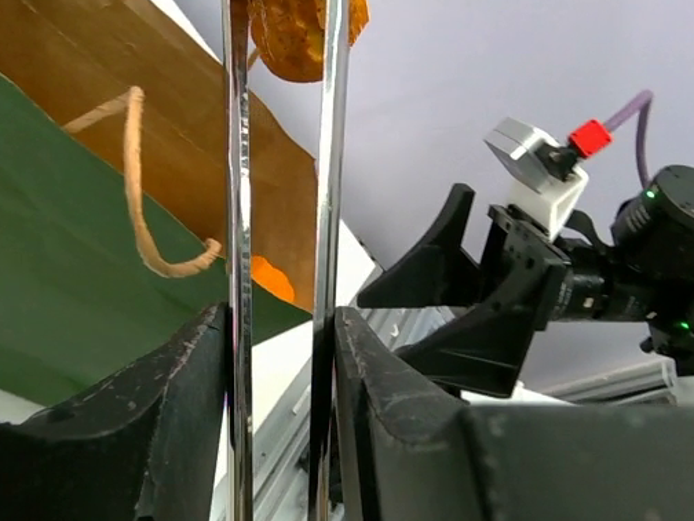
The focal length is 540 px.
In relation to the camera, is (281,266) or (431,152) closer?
(281,266)

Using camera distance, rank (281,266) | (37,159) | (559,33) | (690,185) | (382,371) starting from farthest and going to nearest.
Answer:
1. (559,33)
2. (690,185)
3. (281,266)
4. (37,159)
5. (382,371)

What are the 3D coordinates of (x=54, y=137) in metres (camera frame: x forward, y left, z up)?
(0.199, 0.113, 0.048)

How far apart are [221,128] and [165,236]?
115 millimetres

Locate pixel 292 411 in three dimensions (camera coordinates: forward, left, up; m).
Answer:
(0.582, 0.059, -0.163)

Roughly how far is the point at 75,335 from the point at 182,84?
0.536 feet

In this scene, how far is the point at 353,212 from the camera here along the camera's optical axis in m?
0.839

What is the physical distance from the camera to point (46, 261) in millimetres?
260

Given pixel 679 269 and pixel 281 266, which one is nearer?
pixel 281 266

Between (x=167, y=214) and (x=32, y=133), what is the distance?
60 mm

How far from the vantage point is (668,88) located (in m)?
0.627

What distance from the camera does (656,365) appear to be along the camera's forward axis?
2.502ft

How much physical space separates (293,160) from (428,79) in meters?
0.449

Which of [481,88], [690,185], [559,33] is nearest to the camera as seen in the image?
[690,185]

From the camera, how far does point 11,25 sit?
0.281m

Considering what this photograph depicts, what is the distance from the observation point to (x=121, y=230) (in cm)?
23.3

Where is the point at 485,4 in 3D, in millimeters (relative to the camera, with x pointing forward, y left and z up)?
(649, -163, 302)

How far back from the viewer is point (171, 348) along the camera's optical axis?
0.353 feet

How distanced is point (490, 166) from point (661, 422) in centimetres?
73.6

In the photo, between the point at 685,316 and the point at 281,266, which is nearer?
the point at 281,266

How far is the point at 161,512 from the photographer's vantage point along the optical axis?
3.22 inches

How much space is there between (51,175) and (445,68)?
22.97 inches

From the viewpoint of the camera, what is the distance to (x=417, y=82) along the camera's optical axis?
28.31 inches
